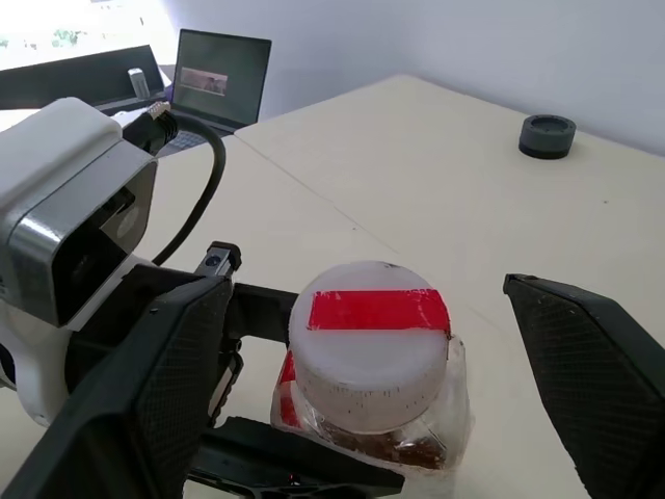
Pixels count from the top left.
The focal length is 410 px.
(1) So how far away from us is the cap at <369, 338> in this picture?
Solution: 9.6 cm
(2) I need to know: is the point at <151, 375> nearer the camera than the point at <529, 350> is? Write 1 for yes and 0 for no.
Solution: 1
(3) which one closer to camera, the point at <546, 147> or the point at <111, 192>?
Solution: The point at <111, 192>
(4) Which is closer to where the photo was taken from, the point at <104, 167> or the point at <16, 448>?
Solution: The point at <104, 167>
